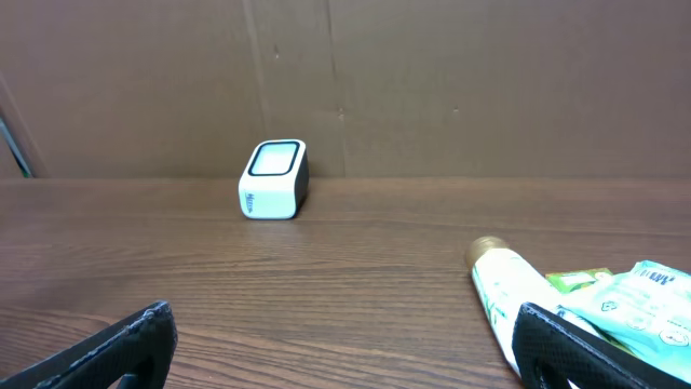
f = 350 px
[request] Say the depth of pixel (450, 125).
[reply] 578 millimeters
[request] Depth estimate for pixel (553, 333), please.
[reply] 77 millimeters
[request] Which of pixel (524, 59) and pixel (255, 302) is at the front, depth-wise?
[reply] pixel (255, 302)
[request] Find the distance between pixel (255, 113) and the camera.
[reply] 660 millimeters
